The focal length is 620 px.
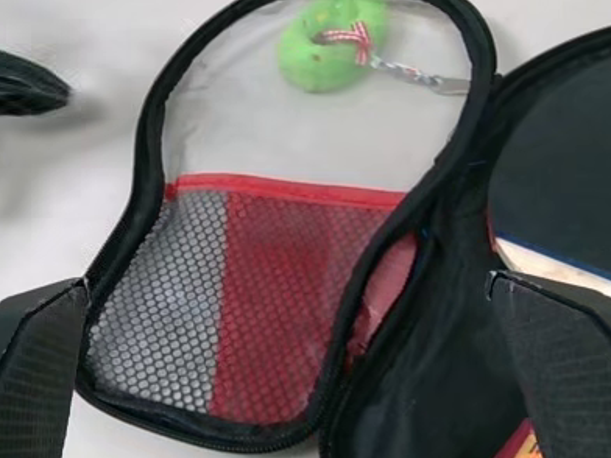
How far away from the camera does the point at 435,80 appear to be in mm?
319

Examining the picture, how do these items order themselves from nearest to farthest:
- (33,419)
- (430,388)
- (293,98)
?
(33,419)
(430,388)
(293,98)

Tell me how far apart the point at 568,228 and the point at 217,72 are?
0.21 meters

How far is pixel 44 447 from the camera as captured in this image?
77mm

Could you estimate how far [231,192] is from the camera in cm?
28.2

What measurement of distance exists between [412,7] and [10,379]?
0.33 metres

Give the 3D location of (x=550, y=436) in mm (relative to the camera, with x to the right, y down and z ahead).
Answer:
(34, 29, 91)

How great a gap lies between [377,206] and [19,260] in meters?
0.18

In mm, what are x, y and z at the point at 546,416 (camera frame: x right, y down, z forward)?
(34, 27, 93)

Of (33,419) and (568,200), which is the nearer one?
(33,419)

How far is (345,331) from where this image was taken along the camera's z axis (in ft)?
0.75

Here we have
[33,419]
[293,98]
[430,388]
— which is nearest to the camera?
[33,419]

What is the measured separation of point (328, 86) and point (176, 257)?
0.12m

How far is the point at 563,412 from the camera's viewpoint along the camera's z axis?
8.8 cm

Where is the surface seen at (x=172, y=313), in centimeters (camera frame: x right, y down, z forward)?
(-5.7, 3.6, 25.8)

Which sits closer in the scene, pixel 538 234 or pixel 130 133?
pixel 538 234

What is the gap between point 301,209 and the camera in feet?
0.89

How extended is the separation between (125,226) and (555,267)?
0.18 m

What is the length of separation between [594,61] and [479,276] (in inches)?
4.96

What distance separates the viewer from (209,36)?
0.37 m

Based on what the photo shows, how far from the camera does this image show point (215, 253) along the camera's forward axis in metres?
0.27

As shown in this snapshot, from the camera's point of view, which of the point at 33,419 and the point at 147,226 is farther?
the point at 147,226

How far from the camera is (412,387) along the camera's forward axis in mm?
221
